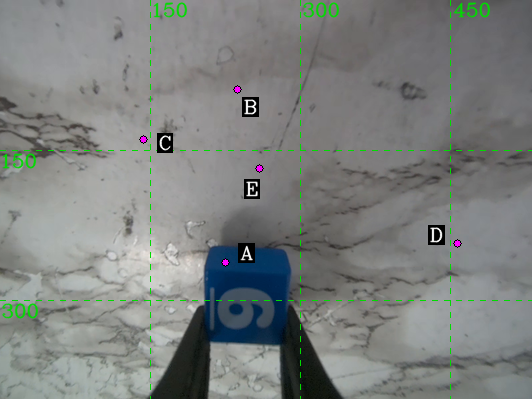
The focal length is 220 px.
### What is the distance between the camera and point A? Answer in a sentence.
The distance between the camera and point A comes out to 3.1 in.

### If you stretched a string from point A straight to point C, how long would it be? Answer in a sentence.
The actual distance between point A and point C is close to 2.1 in.

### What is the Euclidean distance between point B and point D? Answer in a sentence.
The direct distance between point B and point D works out to 4.1 in.

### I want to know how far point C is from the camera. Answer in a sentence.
In camera coordinates, point C has a depth of 3.1 in.

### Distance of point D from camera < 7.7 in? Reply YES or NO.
YES

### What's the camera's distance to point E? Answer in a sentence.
From the viewpoint of this photo, point E is 3.3 in away.

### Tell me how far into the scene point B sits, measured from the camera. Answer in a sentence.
Point B sits 3.0 in from the camera.

